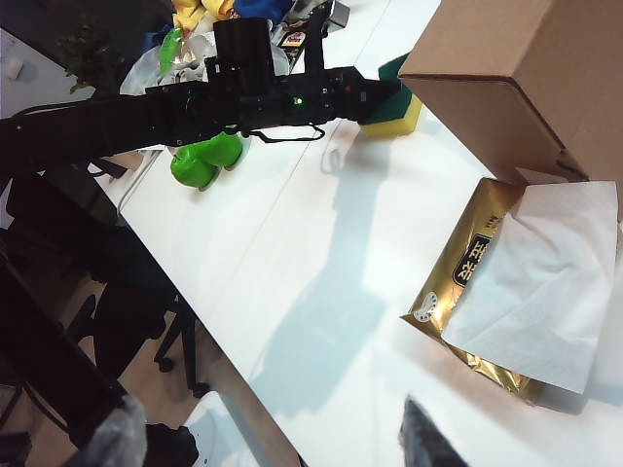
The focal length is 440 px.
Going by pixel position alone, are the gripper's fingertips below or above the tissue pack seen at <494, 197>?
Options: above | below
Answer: below
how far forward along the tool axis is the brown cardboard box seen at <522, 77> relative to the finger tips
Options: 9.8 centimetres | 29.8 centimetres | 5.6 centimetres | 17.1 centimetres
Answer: 17.1 centimetres
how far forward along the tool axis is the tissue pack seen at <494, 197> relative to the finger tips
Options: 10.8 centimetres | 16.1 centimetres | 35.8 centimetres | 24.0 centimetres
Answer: 24.0 centimetres
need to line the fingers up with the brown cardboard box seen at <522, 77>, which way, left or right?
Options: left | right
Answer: right
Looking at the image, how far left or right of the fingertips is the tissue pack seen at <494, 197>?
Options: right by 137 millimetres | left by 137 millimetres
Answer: right by 137 millimetres
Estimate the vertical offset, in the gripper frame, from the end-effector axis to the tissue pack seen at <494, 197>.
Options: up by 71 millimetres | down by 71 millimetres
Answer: down by 71 millimetres
